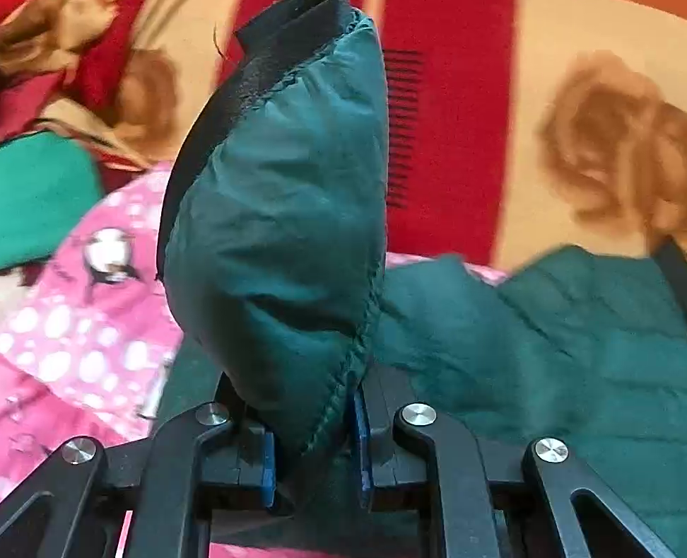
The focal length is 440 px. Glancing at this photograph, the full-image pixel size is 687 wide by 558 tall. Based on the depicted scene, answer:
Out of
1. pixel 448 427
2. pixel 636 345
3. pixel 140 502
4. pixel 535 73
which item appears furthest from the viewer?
pixel 535 73

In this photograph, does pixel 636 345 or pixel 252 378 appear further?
pixel 636 345

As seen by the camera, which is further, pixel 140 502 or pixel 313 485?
pixel 313 485

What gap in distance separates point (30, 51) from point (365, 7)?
0.331 m

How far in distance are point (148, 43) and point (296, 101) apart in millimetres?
392

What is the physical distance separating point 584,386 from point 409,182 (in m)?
0.212

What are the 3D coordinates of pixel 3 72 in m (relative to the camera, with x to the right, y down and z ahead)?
(-0.315, -0.183, 0.279)

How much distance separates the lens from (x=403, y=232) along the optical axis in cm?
36.4

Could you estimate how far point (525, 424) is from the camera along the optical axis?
205mm

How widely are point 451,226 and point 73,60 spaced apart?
401 millimetres

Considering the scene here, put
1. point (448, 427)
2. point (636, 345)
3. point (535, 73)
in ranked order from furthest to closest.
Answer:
point (535, 73), point (636, 345), point (448, 427)

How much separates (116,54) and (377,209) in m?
0.412

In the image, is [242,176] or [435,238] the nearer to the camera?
[242,176]

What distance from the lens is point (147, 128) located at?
0.380 meters

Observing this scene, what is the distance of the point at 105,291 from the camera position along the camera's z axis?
270 millimetres

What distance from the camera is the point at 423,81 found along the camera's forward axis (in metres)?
0.337

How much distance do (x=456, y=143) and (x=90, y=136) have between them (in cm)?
31.9

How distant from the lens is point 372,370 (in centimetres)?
9.8

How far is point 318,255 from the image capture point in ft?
0.260

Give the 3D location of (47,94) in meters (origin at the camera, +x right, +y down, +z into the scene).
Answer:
(-0.262, -0.158, 0.296)

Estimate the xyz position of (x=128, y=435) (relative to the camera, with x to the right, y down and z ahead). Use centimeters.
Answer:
(-13.0, 10.1, 23.6)

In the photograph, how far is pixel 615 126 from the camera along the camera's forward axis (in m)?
0.303

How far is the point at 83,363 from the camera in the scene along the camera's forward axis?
0.238m
